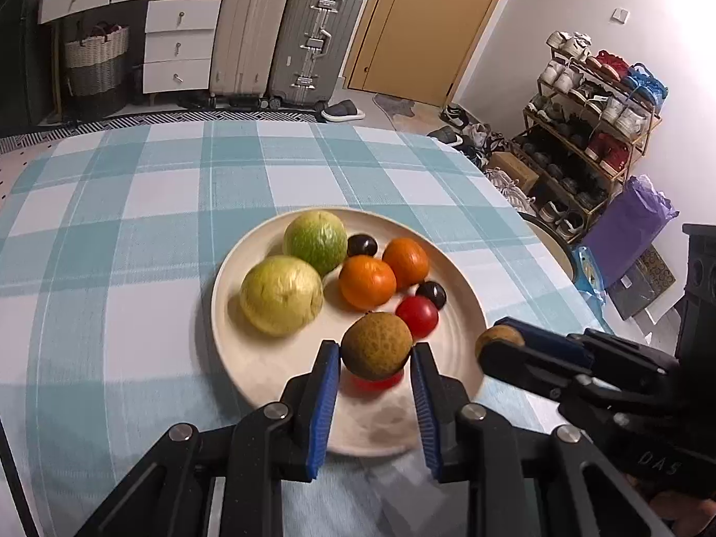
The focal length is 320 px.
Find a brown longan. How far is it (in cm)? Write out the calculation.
Pixel: (376, 344)
Edge pixels: (345, 365), (408, 327)
Span in the image = √((408 - 345)² + (365 - 327)²) = 74 px
Actual span ≈ 3.0 cm
Depth = focal length × actual span / span in the image = 320 × 3.0 / 74 = 13.0 cm
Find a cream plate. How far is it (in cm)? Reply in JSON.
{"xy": [260, 358], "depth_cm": 21.6}
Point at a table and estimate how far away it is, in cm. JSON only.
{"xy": [124, 213], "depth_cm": 25.2}
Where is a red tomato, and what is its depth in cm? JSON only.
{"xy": [417, 316], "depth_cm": 25.0}
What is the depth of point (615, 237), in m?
1.331
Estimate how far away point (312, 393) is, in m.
0.089
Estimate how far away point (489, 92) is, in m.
2.288
